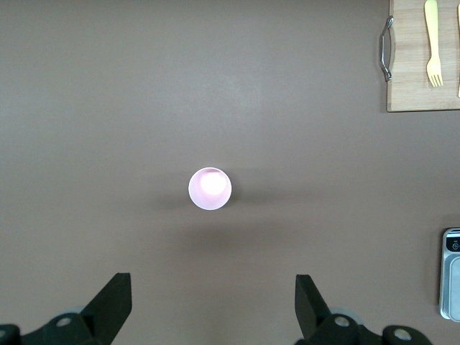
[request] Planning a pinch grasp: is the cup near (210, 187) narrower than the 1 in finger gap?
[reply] No
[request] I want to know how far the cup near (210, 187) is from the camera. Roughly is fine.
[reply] I'd say 53 cm.
